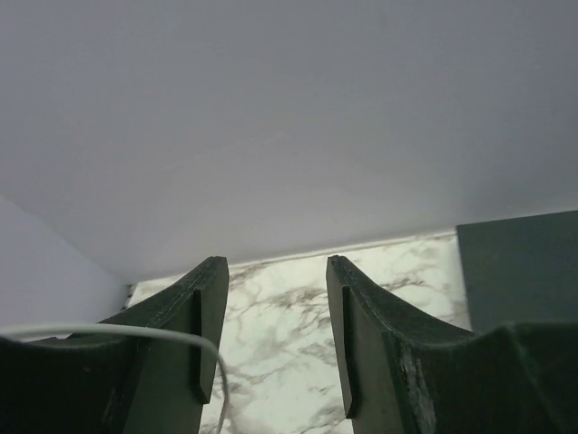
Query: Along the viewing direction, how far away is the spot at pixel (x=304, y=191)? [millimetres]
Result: about 525 millimetres
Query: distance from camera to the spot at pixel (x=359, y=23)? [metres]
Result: about 0.348 metres
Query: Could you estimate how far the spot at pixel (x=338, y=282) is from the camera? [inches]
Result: about 4.6 inches
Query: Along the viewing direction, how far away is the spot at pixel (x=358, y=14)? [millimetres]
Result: about 342 millimetres
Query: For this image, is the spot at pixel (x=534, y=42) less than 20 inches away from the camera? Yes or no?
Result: yes
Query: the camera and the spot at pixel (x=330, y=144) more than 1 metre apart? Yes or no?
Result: no
